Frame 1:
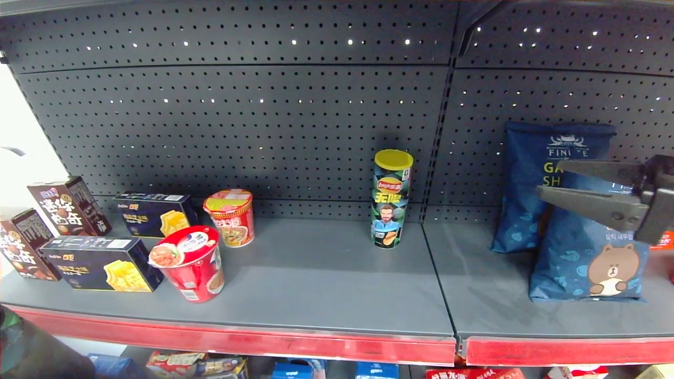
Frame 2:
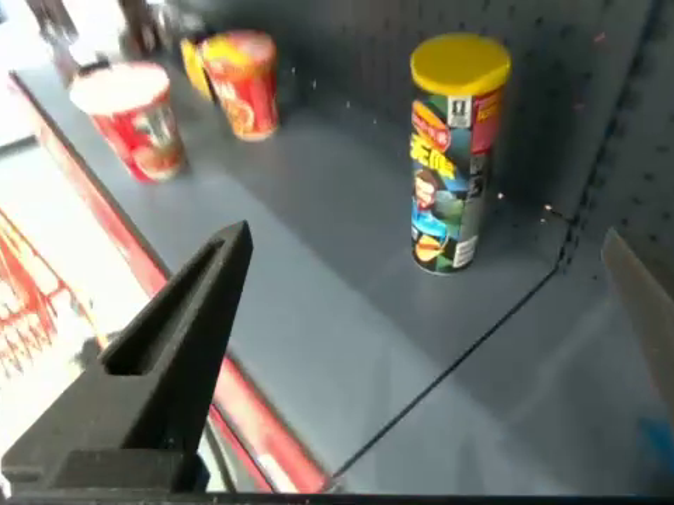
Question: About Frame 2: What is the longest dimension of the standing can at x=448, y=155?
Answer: Roughly 21.5 centimeters.

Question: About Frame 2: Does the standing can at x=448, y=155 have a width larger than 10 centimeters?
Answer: nope

